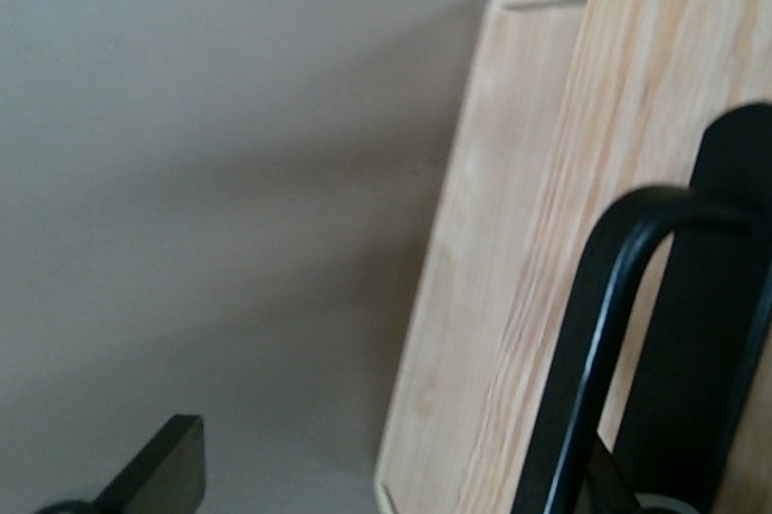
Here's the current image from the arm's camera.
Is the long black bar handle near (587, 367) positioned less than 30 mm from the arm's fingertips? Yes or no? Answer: No.
